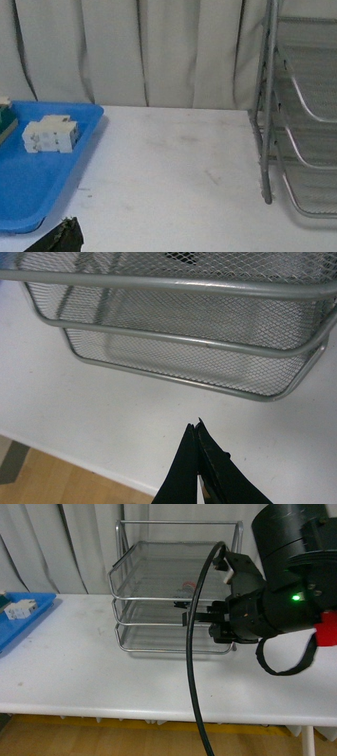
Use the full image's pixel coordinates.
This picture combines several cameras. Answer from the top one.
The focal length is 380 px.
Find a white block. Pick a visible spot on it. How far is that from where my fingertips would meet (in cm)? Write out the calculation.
Where the fingertips would meet: at (227, 223), depth ≈ 10.2 cm
White block: at (48, 137), depth ≈ 60.5 cm
Forward = object depth - fingertip depth = 60.5 - 10.2 = 50.3 cm
Right of the fingertips ≈ -24.1 cm
Down from the fingertips ≈ -3.3 cm
Total distance = sqrt(forward^2 + right^2 + down^2) = sqrt(50.3^2 + (-24.1)^2 + (-3.3)^2) = 55.9 cm
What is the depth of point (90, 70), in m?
0.695
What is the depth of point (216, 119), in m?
0.726
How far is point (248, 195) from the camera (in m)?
0.525
